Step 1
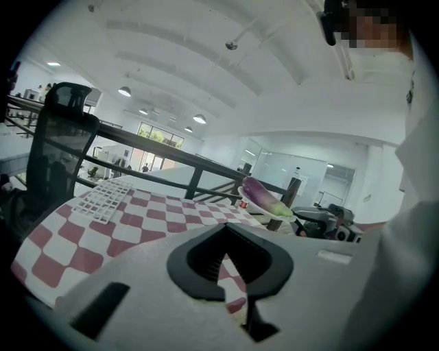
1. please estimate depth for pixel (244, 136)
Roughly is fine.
3.6 m
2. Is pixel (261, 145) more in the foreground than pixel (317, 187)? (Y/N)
N
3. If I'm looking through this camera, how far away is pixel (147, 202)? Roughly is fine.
0.5 m
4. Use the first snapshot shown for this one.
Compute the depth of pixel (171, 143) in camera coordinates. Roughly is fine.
5.8 m
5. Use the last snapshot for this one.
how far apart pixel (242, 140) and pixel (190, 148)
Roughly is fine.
3.4 m
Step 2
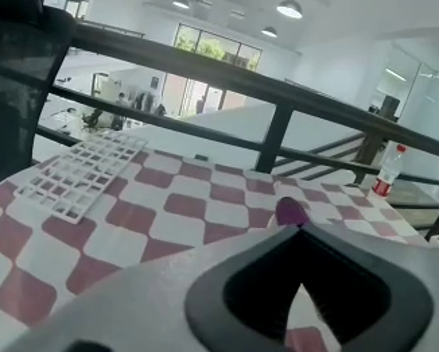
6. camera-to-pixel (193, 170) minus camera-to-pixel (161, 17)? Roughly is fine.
-4.8 m
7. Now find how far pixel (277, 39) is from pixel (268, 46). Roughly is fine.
0.4 m
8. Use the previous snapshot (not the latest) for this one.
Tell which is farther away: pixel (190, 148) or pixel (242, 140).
pixel (190, 148)
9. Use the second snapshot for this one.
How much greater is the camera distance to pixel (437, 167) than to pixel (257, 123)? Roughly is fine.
0.4 m
